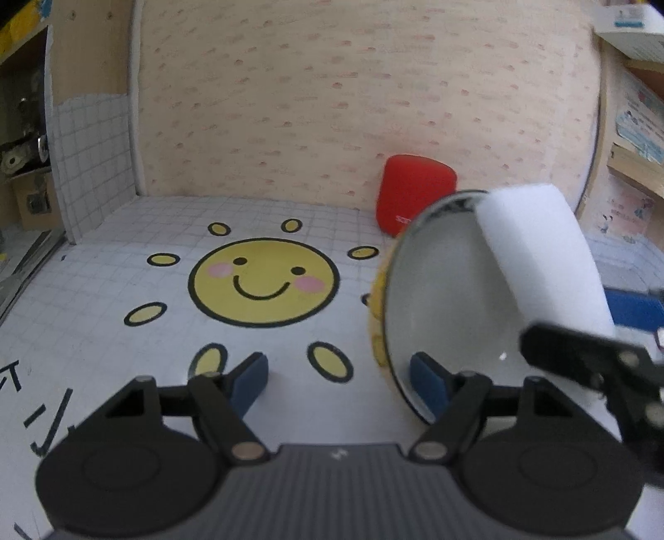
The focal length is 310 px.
- measured distance the steel bowl at x=440, y=299 to the sponge at x=540, y=258: 5 centimeters.
- measured distance the spot at x=351, y=23 to the sun-face mat at x=266, y=283: 27 centimeters.
- distance from camera to the steel bowl at x=440, y=299: 14 centimeters.
